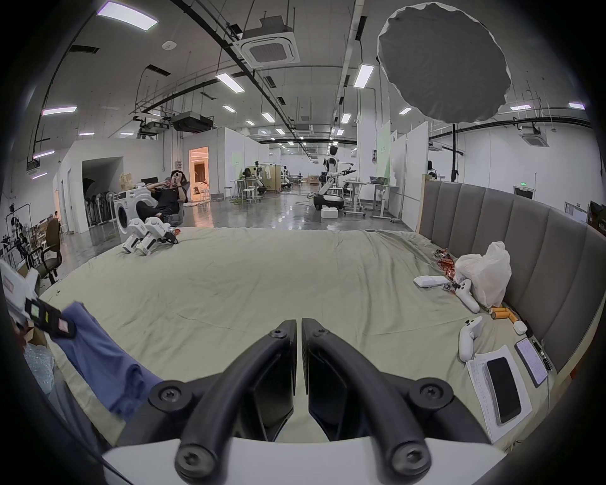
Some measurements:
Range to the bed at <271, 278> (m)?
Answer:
Close to 0.562 m.
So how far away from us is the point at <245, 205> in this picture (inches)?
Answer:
Its depth is about 196.5 in.
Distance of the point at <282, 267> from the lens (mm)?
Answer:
Its depth is about 632 mm.
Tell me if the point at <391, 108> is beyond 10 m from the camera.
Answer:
No.
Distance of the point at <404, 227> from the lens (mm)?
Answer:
2945 mm, roughly.
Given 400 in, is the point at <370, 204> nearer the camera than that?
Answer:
Yes.
